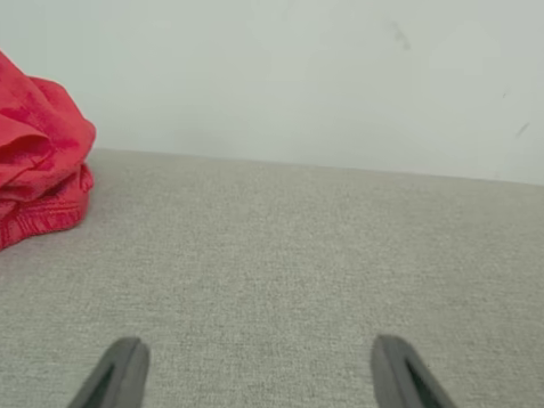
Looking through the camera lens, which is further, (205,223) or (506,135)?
(506,135)

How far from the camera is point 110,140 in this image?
25.29 inches

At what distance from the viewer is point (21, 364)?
22.3 cm

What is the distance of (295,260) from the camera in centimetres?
30.5

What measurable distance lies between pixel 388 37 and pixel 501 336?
412 mm

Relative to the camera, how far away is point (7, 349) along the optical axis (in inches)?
9.09

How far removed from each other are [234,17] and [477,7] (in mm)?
241

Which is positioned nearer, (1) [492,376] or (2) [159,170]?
(1) [492,376]

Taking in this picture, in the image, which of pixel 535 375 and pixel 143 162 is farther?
pixel 143 162

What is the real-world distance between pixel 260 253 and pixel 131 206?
0.314ft

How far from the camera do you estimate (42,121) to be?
0.313 meters

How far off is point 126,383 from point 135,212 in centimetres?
26.9

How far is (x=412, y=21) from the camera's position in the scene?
596 mm

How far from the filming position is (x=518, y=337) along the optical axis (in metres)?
0.261

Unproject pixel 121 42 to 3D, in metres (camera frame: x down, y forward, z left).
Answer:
(-0.166, 0.597, 0.158)

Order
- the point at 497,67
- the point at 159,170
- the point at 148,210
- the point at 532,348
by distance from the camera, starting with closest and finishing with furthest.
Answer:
the point at 532,348, the point at 148,210, the point at 159,170, the point at 497,67

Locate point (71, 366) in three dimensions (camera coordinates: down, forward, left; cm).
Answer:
(6.7, 22.3, 8.4)

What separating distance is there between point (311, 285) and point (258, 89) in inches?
14.84

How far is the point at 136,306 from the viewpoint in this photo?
0.854 feet

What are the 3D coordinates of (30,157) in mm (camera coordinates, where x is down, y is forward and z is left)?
(-24, 295, 128)

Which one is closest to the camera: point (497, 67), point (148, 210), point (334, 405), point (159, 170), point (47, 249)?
point (334, 405)

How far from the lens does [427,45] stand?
60.7 centimetres

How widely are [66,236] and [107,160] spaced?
0.405 ft
